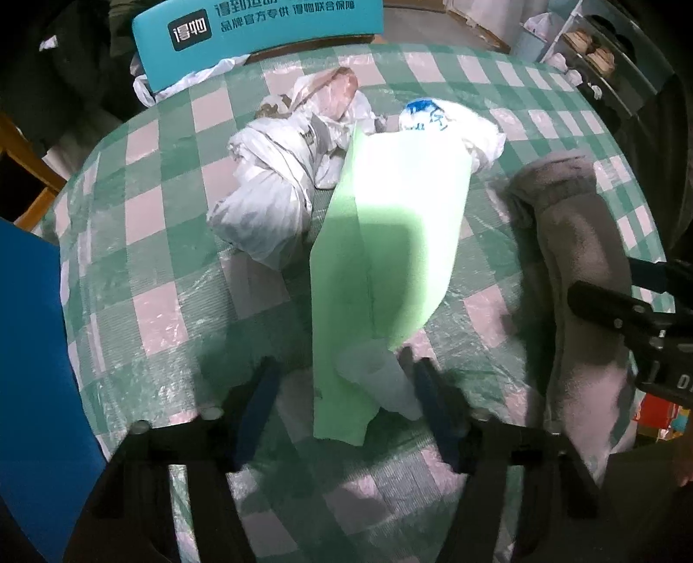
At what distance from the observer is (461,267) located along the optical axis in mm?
149

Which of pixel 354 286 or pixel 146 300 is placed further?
pixel 146 300

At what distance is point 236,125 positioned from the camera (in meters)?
0.146

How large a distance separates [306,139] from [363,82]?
0.341ft

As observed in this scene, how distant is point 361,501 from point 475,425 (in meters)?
0.090

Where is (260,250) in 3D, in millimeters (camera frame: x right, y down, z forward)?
(-34, -16, 102)

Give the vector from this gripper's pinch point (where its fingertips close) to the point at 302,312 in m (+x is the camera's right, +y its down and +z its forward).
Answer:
(-0.022, -0.024, 0.004)

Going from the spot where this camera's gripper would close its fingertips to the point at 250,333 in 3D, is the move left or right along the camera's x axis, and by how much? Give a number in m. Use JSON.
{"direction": "left", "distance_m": 0.048}

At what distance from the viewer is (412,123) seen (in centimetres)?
11.2

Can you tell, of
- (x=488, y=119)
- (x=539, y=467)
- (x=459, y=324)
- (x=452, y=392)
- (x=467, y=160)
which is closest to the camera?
(x=539, y=467)

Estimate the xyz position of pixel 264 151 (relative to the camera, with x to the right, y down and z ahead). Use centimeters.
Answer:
(-3.7, -6.6, 10.8)

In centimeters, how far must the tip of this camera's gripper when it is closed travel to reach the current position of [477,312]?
8.3

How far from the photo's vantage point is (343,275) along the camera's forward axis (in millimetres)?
97

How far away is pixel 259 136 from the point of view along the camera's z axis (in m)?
0.108

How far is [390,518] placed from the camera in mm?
108

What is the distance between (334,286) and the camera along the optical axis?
0.097m

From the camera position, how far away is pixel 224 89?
14.3 cm

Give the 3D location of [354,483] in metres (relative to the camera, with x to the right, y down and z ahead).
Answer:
(0.005, 0.102, 0.115)

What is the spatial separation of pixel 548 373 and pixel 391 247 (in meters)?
0.146

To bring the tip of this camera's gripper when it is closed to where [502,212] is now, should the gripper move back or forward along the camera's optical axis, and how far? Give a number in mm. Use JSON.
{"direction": "forward", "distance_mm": 28}

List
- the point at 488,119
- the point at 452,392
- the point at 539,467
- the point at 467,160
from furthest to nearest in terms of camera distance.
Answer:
the point at 488,119
the point at 467,160
the point at 452,392
the point at 539,467

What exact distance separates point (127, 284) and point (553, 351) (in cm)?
27.7

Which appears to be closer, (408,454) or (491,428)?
(491,428)

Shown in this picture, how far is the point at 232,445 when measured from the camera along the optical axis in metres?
0.063

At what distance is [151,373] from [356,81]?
21.3cm

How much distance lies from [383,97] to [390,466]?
0.799 feet
